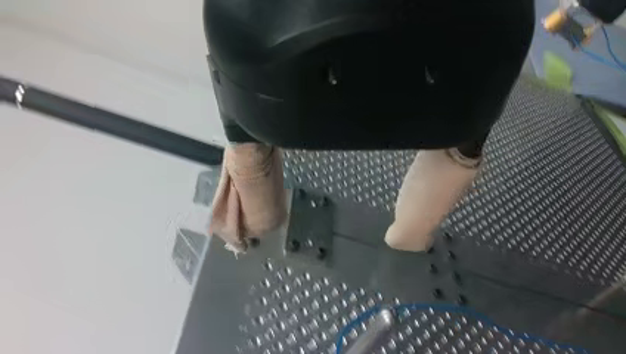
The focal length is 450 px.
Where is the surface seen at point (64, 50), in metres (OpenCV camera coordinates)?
(-0.344, -0.190, 0.609)

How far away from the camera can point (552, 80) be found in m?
1.161

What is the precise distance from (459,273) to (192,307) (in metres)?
0.316

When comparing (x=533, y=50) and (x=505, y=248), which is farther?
(x=533, y=50)

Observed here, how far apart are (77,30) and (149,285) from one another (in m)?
0.435

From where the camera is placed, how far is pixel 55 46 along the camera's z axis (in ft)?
1.996

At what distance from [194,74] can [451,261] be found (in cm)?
45.3

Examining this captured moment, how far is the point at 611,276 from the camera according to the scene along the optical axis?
2.119 ft

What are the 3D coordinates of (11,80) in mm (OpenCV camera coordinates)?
(-363, -131, 531)

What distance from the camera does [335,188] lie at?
0.570 m

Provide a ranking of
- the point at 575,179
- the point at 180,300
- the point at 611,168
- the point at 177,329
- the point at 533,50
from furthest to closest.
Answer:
1. the point at 533,50
2. the point at 611,168
3. the point at 575,179
4. the point at 180,300
5. the point at 177,329

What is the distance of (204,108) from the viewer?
626 mm

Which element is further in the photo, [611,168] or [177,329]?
[611,168]

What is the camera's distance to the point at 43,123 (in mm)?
528

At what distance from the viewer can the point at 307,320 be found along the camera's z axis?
424 millimetres

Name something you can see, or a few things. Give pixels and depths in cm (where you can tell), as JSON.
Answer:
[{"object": "post", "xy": [366, 337], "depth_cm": 27.8}, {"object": "blue cable", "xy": [443, 307]}]

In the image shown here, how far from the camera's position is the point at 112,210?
473 millimetres

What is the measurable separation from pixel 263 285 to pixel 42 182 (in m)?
0.257
